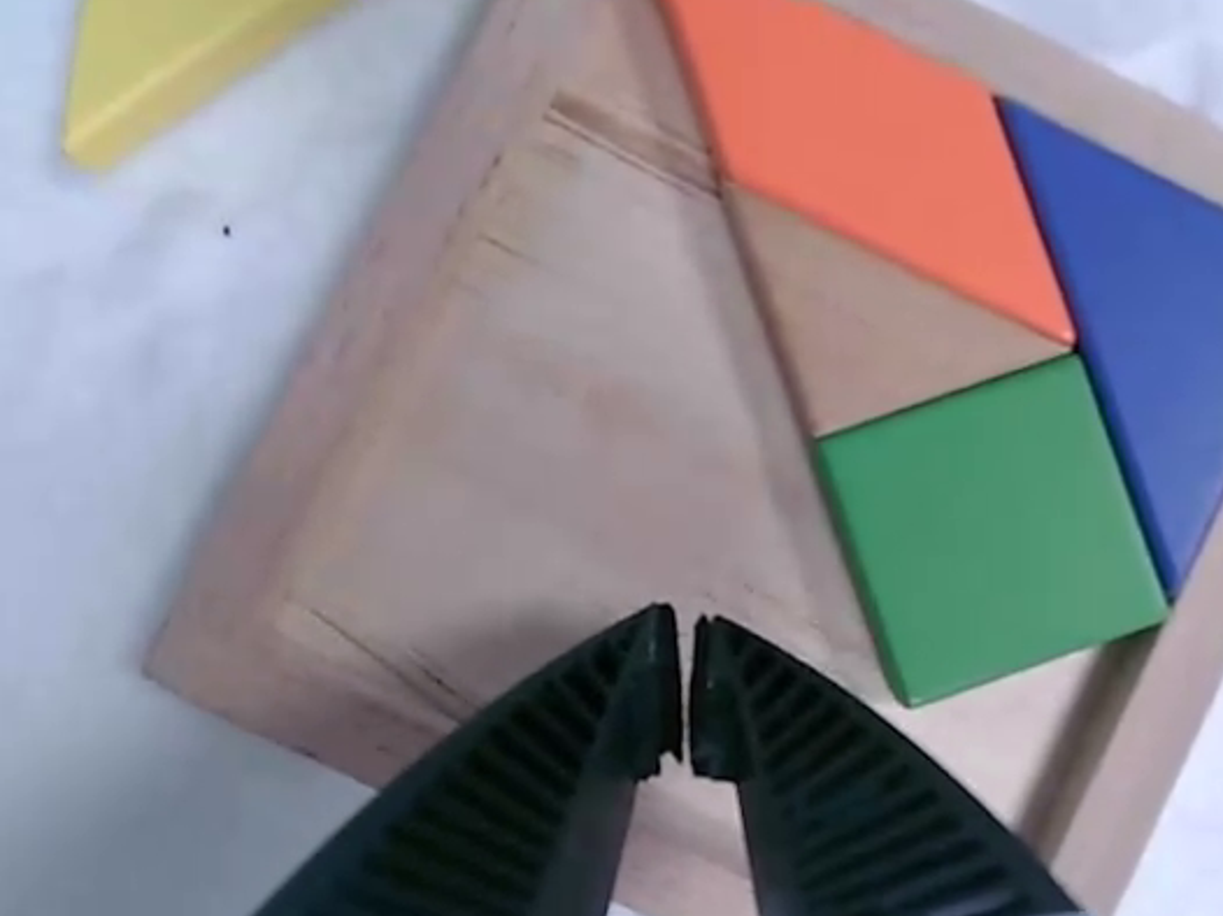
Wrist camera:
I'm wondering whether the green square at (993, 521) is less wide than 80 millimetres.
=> yes
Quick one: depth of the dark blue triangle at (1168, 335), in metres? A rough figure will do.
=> Around 0.13 metres.
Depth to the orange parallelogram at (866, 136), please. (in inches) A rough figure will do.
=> Somewhere near 5 inches.
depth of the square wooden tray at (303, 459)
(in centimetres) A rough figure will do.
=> The depth is 13 centimetres.
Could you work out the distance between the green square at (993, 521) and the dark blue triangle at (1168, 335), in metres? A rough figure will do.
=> About 0.03 metres, straight-line.
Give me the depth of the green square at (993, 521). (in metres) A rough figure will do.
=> I'd estimate 0.13 metres.
